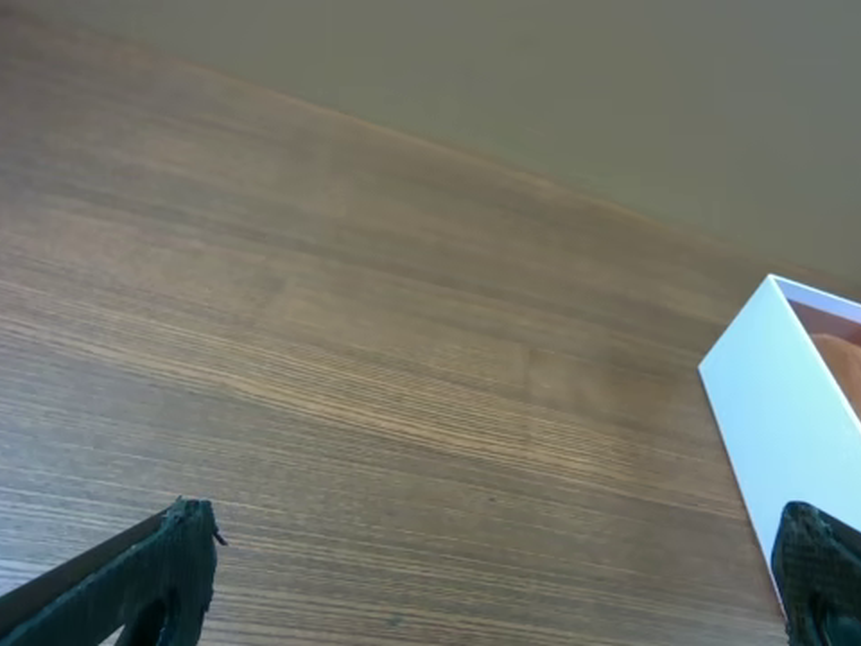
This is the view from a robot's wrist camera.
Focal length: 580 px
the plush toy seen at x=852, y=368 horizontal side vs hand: Right
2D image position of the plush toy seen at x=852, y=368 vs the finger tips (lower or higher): Higher
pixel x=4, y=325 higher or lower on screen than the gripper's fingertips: Higher
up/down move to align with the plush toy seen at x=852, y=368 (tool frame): 3.9 inches down
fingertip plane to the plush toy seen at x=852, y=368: 8.6 inches
